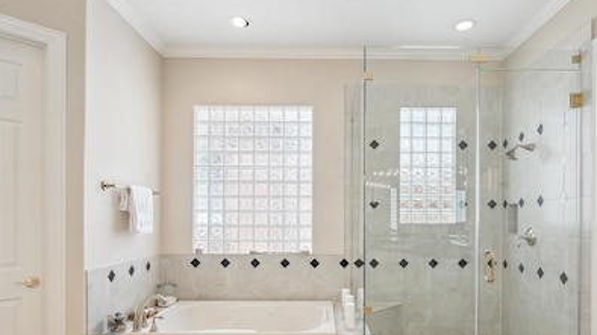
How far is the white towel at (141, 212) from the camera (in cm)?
306.8
